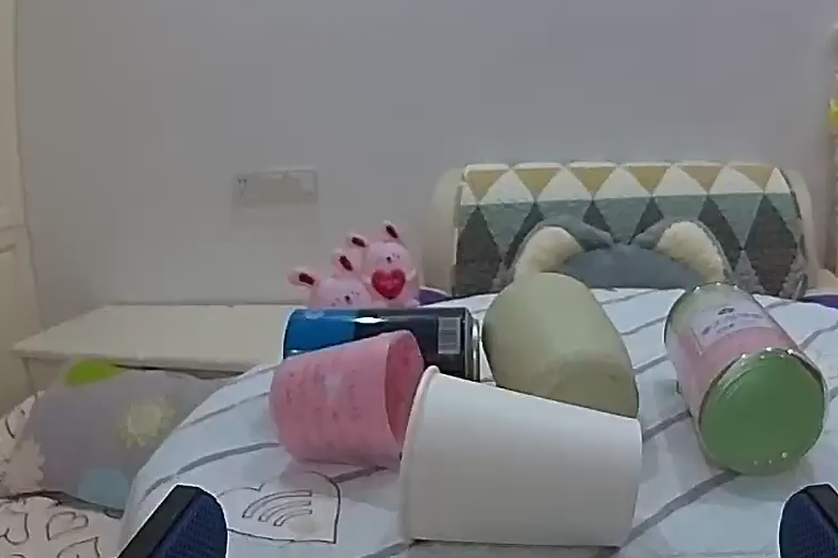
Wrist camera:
If the arm must stay on the far side of the green-lidded jar near column 753, row 394 from the white paper cup near column 498, row 467, which side of the green-lidded jar near column 753, row 394 should it be on, left or right? Answer: right
For the shortest reach from an image edge to the green-lidded jar near column 753, row 394, should the arm enter from the right or left edge? Answer: right
